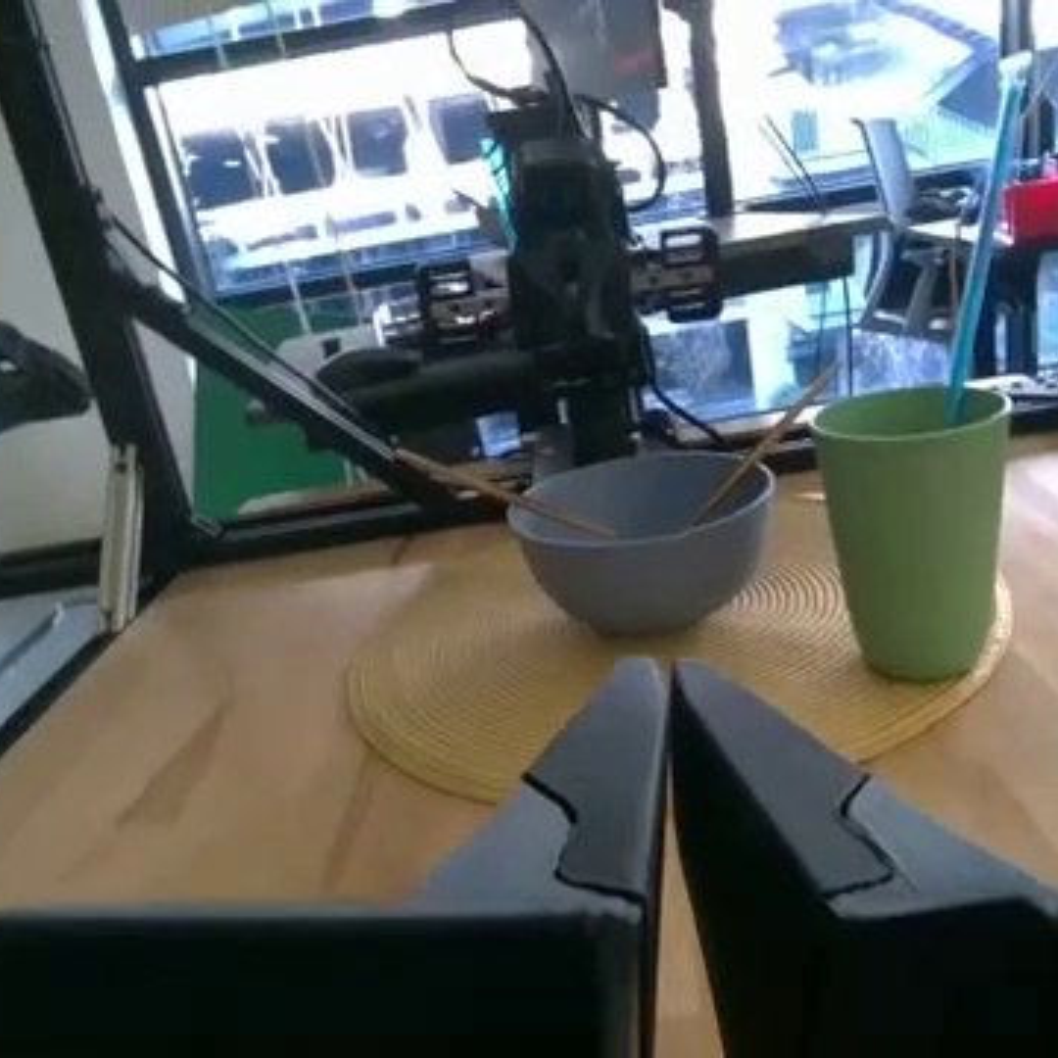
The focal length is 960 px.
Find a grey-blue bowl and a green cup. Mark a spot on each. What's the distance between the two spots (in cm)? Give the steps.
Grey-blue bowl: pixel (648, 583), depth ≈ 48.1 cm
Green cup: pixel (909, 471), depth ≈ 39.0 cm
Difference across the image ≈ 11.3 cm
Depth difference = 48.1 − 39.0 = 9.1 cm
Total distance = √(difference across the image² + depth difference²) = √(11.3² + 9.1²) = 14.5 cm
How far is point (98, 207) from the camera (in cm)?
67.8
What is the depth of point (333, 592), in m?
0.666
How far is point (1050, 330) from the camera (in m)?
3.367
